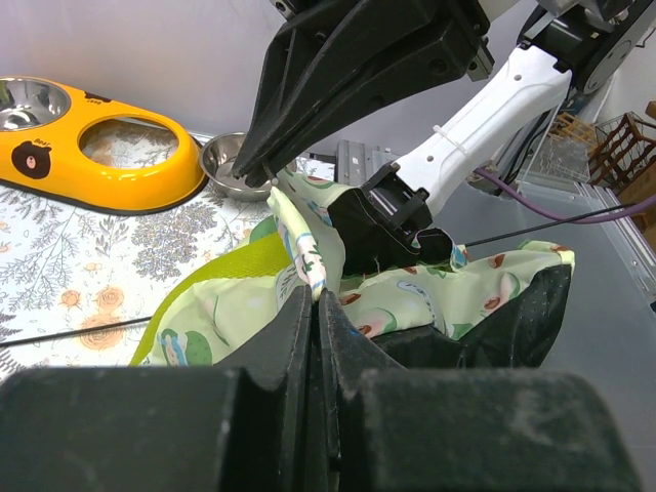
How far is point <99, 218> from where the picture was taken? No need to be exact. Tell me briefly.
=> In camera coordinates, point <99, 218> has a depth of 51 cm.
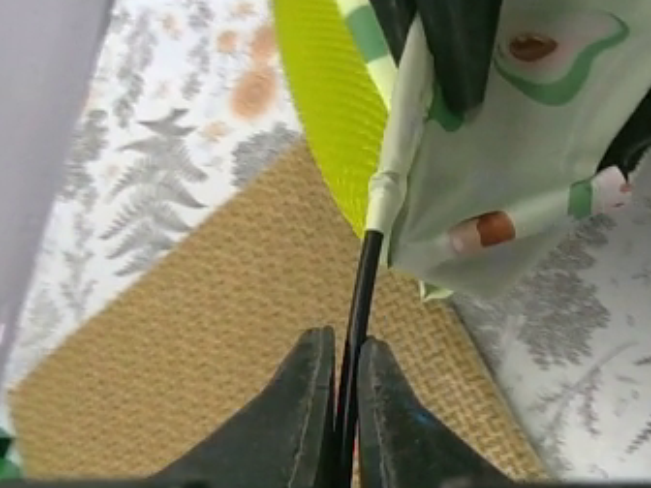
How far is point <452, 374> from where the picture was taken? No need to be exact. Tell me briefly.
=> In camera coordinates, point <452, 374> has a depth of 40 cm.
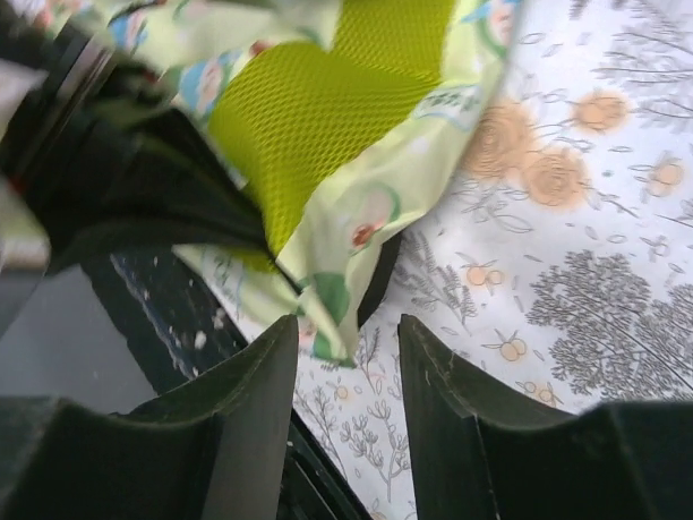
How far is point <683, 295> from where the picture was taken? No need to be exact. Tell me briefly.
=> In camera coordinates, point <683, 295> has a depth of 21 cm.
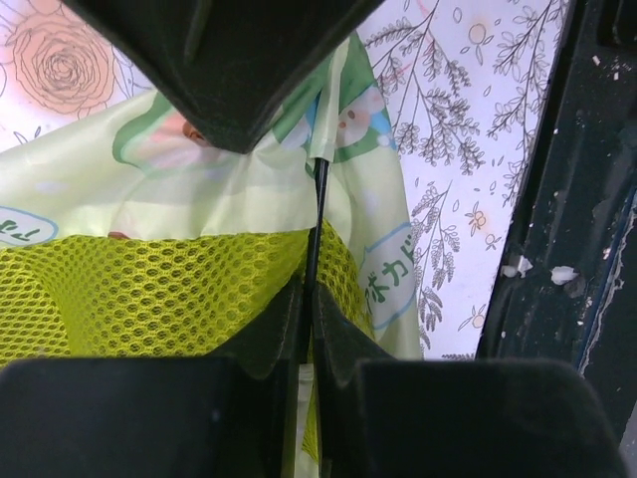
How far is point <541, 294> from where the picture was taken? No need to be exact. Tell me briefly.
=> In camera coordinates, point <541, 294> has a depth of 24 cm.
